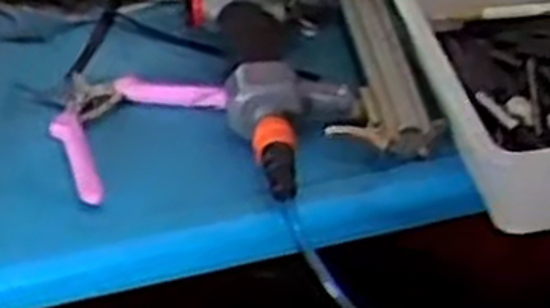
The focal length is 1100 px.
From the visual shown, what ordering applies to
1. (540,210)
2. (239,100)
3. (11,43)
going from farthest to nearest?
(11,43) → (239,100) → (540,210)

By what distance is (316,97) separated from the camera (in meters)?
0.768

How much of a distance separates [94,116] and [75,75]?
0.184ft

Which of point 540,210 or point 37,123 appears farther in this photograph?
point 37,123

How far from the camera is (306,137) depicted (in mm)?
757

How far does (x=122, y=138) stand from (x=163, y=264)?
11.6cm

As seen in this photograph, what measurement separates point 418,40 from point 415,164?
0.421 feet

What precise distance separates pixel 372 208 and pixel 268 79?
0.375ft

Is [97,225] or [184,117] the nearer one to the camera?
[97,225]

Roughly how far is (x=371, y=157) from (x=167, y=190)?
0.140m

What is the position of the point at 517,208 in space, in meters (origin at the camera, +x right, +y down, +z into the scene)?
(0.150, 0.034, 0.675)

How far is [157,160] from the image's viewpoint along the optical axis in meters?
0.767

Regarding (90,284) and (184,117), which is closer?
(90,284)

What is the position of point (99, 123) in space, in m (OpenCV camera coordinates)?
(-0.127, -0.022, 0.807)

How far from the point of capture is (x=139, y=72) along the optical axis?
0.835 metres

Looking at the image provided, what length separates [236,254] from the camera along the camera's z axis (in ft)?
2.388

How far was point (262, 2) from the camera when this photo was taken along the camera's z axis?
2.814ft

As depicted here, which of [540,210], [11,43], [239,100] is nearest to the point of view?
[540,210]

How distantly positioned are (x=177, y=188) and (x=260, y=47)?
178 mm

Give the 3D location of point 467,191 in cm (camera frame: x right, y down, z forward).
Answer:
(13.2, 2.6, 74.8)

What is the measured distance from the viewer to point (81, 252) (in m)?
0.708

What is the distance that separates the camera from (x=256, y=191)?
0.743 m

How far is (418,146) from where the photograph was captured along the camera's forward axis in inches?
29.67
